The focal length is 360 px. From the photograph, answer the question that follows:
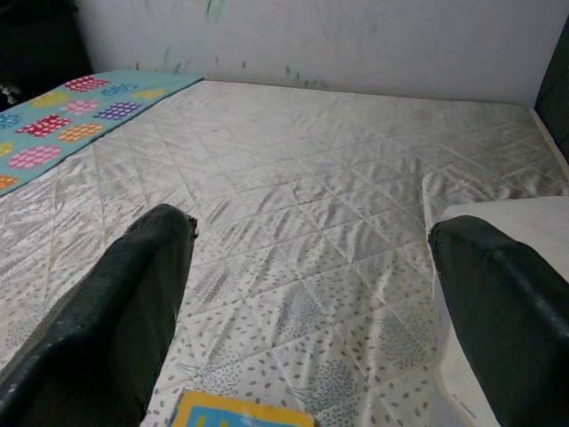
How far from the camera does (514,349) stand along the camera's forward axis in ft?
0.22

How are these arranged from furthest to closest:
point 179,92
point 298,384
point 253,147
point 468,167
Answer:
point 179,92 > point 253,147 > point 468,167 > point 298,384

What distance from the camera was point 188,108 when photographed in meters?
1.24

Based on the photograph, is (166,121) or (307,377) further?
(166,121)

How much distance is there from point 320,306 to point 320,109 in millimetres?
788

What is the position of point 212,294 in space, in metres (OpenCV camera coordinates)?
(-0.123, 0.138, 0.584)

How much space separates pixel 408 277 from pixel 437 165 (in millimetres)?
394

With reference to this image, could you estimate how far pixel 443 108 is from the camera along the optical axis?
115.6 centimetres

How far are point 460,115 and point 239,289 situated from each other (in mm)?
901

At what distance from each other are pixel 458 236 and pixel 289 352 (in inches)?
17.92

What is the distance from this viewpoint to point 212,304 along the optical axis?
56.7 cm

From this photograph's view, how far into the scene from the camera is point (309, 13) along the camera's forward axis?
4.102ft

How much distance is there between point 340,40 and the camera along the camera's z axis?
4.128 feet

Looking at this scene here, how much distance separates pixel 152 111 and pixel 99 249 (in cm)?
69.7

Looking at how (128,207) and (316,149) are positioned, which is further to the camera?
(316,149)

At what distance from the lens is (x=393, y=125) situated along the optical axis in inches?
42.19

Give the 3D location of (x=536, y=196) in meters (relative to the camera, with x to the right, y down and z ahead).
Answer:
(0.534, -0.029, 0.775)

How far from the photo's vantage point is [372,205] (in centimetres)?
76.7

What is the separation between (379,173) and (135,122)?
80.5cm

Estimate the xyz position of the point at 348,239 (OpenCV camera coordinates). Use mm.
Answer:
(116, 57, 683)

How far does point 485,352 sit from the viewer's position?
0.08 metres

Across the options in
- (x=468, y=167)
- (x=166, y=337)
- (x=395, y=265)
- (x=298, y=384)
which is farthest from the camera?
(x=468, y=167)

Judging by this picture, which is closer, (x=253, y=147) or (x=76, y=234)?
(x=76, y=234)
